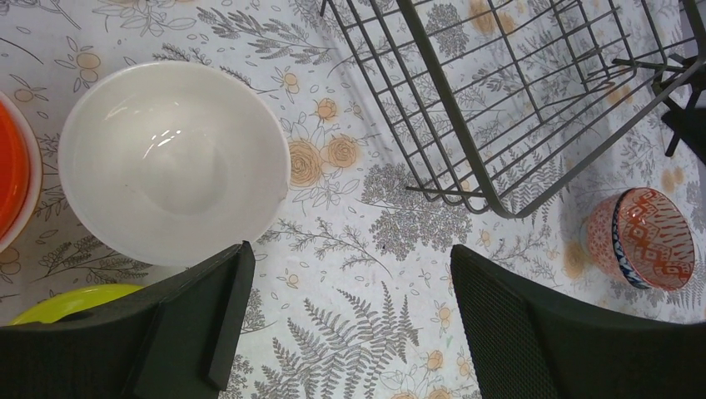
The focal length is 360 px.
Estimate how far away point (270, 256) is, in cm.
27.7
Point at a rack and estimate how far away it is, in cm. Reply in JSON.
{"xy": [510, 82], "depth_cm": 42.2}
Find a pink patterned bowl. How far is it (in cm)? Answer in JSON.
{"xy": [653, 226], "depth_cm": 43.8}
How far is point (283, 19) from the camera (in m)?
0.30
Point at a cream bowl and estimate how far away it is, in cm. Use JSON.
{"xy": [175, 150], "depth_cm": 24.9}
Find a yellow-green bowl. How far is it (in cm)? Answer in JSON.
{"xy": [84, 298], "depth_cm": 17.9}
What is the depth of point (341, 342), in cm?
29.6
